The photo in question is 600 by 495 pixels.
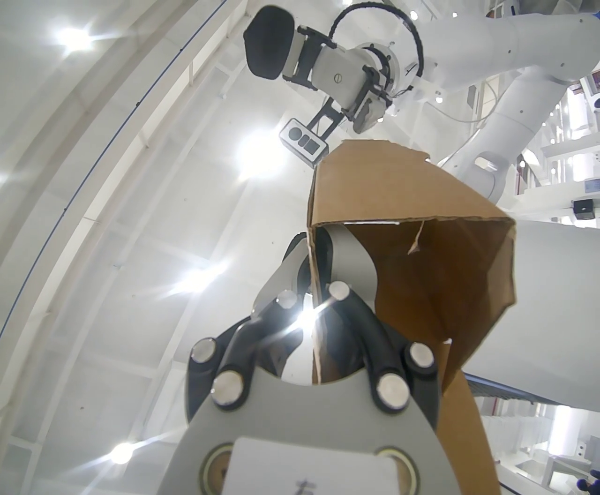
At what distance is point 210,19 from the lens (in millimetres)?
3747

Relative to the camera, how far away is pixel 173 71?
11.719ft

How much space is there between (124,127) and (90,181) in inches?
39.18

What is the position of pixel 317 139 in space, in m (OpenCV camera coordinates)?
(0.018, -0.130, 0.303)

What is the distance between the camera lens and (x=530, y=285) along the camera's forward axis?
0.262 meters

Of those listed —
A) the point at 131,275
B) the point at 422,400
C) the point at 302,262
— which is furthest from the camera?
the point at 131,275

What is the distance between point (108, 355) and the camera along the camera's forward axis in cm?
365.4

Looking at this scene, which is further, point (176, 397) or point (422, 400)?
point (176, 397)

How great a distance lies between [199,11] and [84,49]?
6.945ft

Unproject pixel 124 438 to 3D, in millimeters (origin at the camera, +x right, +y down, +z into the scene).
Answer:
(-3322, 3713, 3621)

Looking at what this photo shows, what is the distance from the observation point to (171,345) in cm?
385.5

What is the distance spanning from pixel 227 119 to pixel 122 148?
1806 mm

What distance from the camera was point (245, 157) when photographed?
4.133 meters

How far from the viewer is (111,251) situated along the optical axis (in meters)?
3.727

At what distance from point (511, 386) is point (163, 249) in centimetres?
454.4

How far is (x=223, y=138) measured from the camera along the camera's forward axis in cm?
405.2
